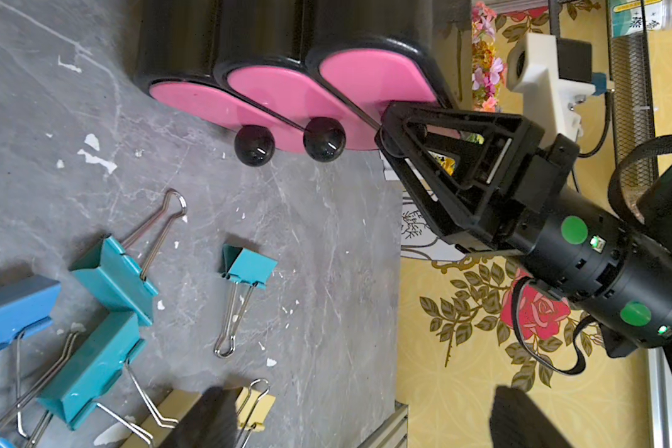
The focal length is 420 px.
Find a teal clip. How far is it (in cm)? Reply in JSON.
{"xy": [92, 370], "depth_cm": 21.2}
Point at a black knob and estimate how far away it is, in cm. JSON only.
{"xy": [255, 140], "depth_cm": 31.1}
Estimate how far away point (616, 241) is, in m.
0.233
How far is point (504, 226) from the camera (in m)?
0.228
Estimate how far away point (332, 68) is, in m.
0.215
